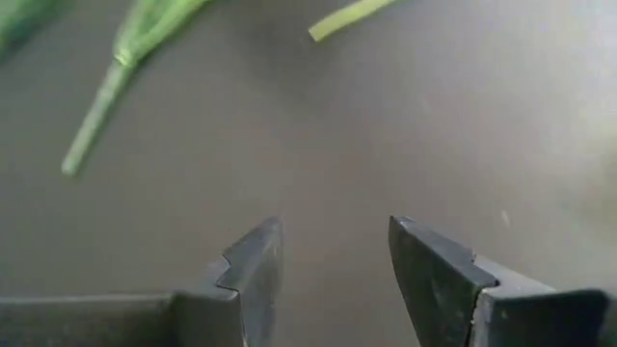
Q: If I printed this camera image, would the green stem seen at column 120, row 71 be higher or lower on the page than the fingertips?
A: higher
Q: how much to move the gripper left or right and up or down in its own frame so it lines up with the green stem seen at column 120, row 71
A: 17.5 cm to the left / 4.4 cm up
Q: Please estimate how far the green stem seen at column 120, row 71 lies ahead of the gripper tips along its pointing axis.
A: 17.9 cm
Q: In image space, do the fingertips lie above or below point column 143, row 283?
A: above
